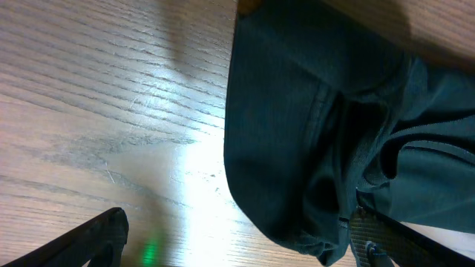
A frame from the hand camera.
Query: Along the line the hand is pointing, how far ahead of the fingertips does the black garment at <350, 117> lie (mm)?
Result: roughly 87 mm
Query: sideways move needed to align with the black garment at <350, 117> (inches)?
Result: 3.1 in right
